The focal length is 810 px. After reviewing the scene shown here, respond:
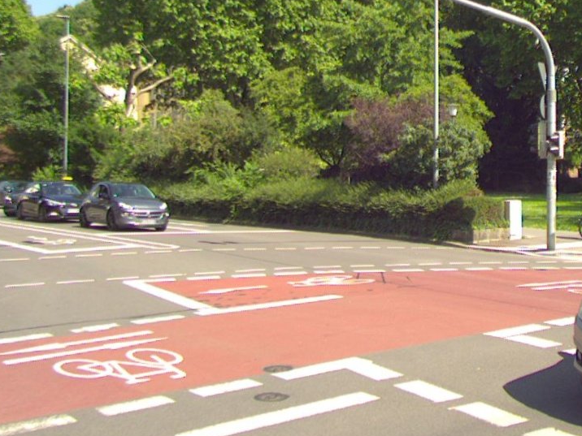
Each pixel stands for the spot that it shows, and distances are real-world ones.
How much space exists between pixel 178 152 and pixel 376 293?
86.3ft

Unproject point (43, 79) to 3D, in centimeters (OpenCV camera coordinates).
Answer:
(-1420, -781, 4893)

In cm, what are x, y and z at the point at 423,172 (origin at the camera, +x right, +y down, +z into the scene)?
(385, -127, 2308)

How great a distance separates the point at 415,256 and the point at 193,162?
21.1 meters

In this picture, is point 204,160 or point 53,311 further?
point 204,160

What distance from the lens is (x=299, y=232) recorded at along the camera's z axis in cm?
2443

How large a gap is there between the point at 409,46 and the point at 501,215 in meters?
15.4

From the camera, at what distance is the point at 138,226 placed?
86.2ft

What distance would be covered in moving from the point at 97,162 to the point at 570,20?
4283 centimetres

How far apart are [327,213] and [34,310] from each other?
16912 mm

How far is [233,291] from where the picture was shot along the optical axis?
36.7 ft

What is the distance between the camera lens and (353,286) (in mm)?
11327

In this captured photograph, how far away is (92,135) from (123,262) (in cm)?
2968

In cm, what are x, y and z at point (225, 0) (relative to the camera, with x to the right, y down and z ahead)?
(-546, -1799, 6944)

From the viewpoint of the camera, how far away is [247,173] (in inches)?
1270

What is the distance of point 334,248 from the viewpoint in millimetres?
18192

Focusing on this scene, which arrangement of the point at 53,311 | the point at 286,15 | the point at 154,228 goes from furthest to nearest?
the point at 286,15 > the point at 154,228 > the point at 53,311

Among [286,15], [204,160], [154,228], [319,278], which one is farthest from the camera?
[286,15]

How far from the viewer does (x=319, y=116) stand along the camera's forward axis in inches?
1536

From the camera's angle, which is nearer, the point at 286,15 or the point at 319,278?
the point at 319,278

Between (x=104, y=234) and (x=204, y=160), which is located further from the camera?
(x=204, y=160)

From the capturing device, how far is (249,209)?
3057cm

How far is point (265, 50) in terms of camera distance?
7087 centimetres
